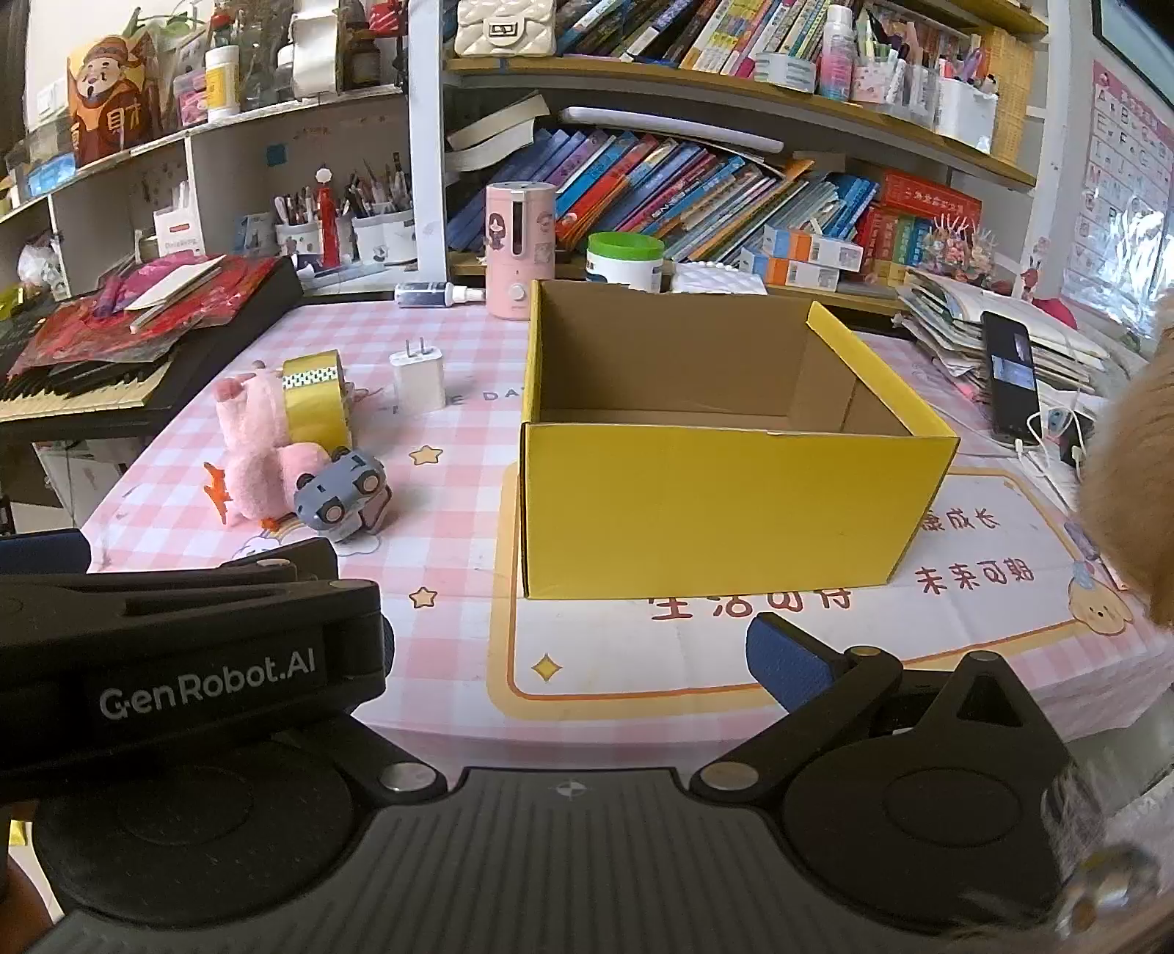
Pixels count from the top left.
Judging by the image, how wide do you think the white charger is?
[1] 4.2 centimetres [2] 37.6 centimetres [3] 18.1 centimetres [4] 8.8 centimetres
[1]

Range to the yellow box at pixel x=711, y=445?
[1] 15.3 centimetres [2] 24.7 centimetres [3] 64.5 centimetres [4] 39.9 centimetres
[2]

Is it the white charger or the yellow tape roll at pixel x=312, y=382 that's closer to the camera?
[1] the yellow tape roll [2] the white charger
[1]

